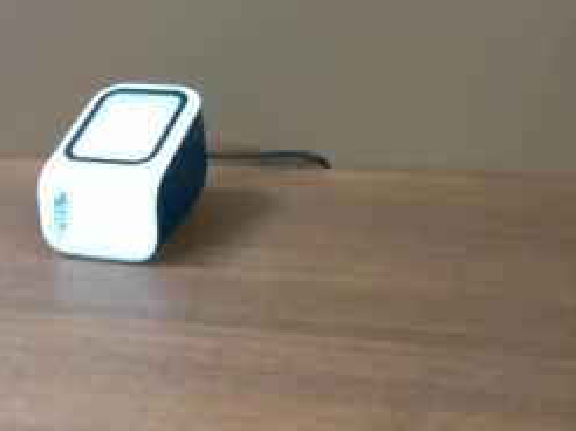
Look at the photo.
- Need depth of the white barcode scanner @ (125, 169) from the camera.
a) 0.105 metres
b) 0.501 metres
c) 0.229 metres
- b
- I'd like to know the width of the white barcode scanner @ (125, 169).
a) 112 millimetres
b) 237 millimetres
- a
